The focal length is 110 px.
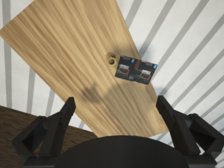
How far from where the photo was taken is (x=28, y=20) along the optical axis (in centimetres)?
20.5

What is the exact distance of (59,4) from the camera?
19.3cm

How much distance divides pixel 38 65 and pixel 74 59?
0.281ft

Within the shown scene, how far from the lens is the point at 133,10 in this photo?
19.7 cm

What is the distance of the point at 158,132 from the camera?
358mm

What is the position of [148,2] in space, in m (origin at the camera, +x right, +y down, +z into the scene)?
(0.062, -0.140, 0.191)

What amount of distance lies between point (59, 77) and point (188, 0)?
0.965ft

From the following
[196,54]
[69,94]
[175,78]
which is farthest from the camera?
[69,94]

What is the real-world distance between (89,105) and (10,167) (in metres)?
2.507

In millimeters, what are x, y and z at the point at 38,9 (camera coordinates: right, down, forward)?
(-130, -132, 197)

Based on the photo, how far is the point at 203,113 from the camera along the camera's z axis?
31.7cm

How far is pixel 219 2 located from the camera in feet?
0.624

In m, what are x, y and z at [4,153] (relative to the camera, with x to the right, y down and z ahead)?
(-1.537, 0.989, 1.556)

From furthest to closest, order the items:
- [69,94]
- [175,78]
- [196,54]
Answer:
[69,94], [175,78], [196,54]

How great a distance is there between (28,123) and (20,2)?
1.443m

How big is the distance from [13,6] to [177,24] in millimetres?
297

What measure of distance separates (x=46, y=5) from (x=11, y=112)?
142.1cm

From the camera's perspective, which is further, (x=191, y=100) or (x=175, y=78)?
(x=191, y=100)

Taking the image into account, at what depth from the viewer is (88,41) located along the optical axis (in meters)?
0.223

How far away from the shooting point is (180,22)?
8.09 inches

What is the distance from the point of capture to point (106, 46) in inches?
8.96
